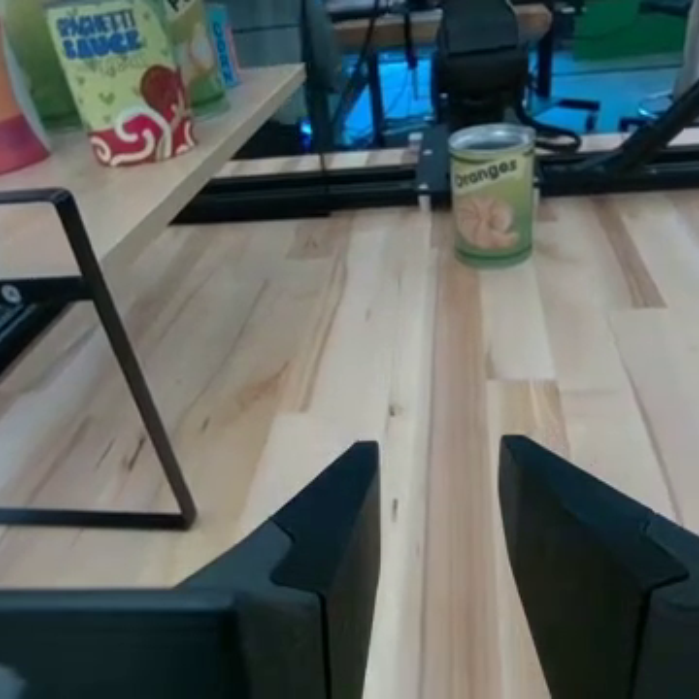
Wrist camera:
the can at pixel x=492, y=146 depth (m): 0.481
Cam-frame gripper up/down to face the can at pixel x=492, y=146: up
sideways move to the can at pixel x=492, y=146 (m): 0.075 to the right
